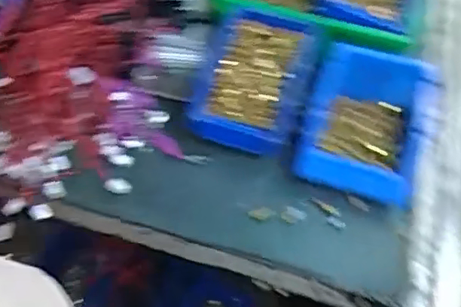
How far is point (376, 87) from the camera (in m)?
0.568
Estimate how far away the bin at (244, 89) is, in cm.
65.5
